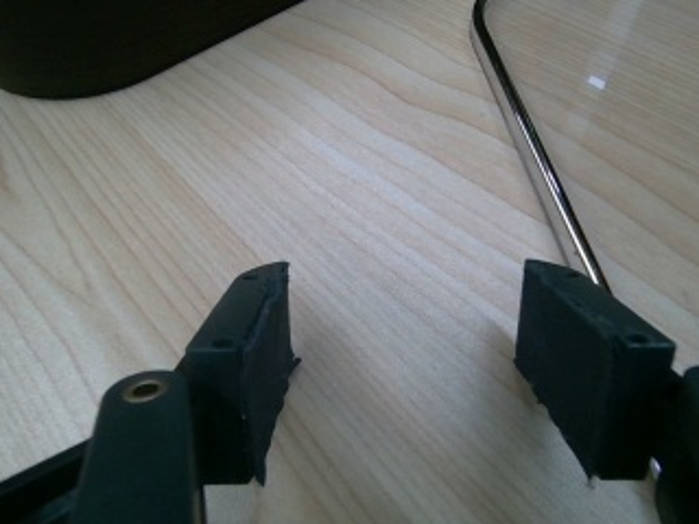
From the viewpoint of this photo, the table at (66, 197) is 13.5 centimeters away.
From the viewpoint of this photo, the spot at (202, 260) is 12.3 centimeters away.
From the viewpoint of this photo, the spot at (586, 27) is 16.9 centimeters away.
From the viewpoint of this photo, the spot at (693, 191) is 12.8 centimeters away.
